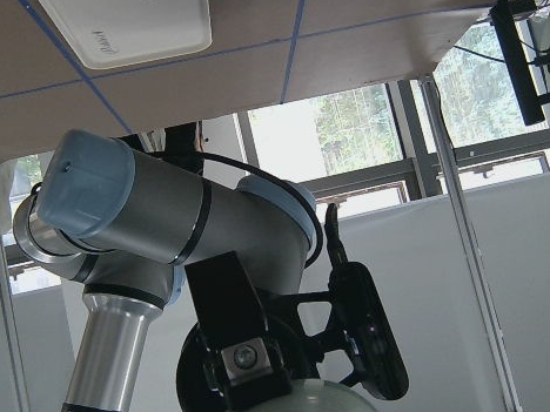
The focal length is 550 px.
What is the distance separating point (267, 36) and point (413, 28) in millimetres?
319

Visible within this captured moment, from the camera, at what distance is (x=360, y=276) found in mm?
338

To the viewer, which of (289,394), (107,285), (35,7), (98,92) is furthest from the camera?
(98,92)

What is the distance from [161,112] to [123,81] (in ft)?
0.745

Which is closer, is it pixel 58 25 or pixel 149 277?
pixel 149 277

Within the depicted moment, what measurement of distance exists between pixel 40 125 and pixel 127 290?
2.302ft

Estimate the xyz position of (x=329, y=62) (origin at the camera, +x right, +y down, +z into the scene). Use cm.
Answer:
(11.9, -31.3, 119.8)

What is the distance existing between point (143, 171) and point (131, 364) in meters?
0.356

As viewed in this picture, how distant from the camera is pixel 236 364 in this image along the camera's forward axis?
8.75 inches

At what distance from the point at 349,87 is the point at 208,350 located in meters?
1.256

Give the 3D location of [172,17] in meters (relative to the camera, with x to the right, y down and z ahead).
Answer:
(-0.159, -0.292, 0.844)

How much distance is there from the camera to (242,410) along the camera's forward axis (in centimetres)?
20.8

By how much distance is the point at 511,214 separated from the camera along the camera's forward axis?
8.836ft

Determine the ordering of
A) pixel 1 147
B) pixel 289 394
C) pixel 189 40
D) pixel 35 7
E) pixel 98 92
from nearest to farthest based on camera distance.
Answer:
1. pixel 289 394
2. pixel 35 7
3. pixel 189 40
4. pixel 98 92
5. pixel 1 147

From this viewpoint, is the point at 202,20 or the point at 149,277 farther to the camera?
the point at 202,20

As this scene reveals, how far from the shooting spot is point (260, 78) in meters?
1.202

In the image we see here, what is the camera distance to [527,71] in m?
1.184

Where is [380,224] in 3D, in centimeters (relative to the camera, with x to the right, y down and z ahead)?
(49.9, 9.0, 260.4)

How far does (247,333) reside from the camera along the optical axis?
231 mm

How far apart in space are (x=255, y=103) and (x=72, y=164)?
103.0 cm

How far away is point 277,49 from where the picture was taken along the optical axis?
3.512ft

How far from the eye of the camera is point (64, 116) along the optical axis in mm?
1175

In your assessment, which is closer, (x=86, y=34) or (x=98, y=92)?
(x=86, y=34)
